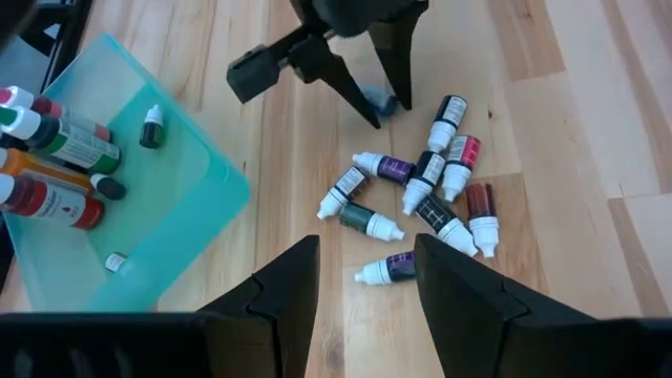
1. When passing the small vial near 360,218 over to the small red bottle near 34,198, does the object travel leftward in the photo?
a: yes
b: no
a
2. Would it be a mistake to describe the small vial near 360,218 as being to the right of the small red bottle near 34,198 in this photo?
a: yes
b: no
b
